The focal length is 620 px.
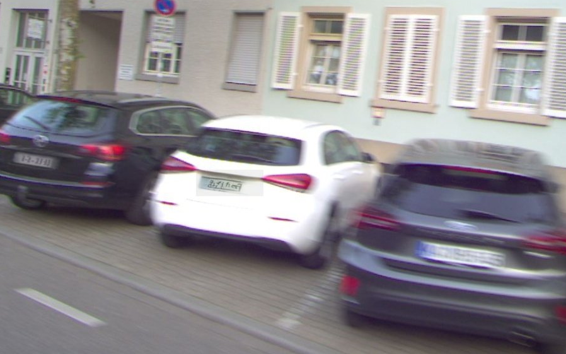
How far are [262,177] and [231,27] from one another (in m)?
9.31

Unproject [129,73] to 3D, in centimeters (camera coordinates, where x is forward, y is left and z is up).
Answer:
(1709, 388, 262)

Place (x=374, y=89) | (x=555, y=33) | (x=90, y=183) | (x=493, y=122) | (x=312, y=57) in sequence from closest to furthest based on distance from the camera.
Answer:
(x=90, y=183)
(x=555, y=33)
(x=493, y=122)
(x=374, y=89)
(x=312, y=57)

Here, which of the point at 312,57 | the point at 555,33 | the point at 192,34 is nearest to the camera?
the point at 555,33

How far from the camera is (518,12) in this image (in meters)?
10.0

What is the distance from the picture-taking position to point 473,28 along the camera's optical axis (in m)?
10.5

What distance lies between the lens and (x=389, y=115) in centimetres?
1181

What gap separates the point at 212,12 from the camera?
1507 cm

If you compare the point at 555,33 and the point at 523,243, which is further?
the point at 555,33

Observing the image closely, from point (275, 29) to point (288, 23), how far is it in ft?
1.59

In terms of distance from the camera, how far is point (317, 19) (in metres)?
13.2

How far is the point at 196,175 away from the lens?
20.6ft

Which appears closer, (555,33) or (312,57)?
(555,33)

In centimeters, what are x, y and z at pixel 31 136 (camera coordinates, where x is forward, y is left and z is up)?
(742, 268, 45)

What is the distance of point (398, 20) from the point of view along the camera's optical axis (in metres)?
11.6

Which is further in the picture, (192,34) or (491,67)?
(192,34)

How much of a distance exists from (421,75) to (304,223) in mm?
6196

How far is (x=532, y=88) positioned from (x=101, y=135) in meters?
6.85

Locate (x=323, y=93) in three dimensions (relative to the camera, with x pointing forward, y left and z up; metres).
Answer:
(13.08, -0.86, 1.68)

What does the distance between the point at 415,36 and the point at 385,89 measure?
115 cm

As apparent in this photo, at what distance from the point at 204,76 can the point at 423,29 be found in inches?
235

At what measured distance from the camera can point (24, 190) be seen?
7207mm

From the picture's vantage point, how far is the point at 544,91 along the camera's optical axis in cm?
975
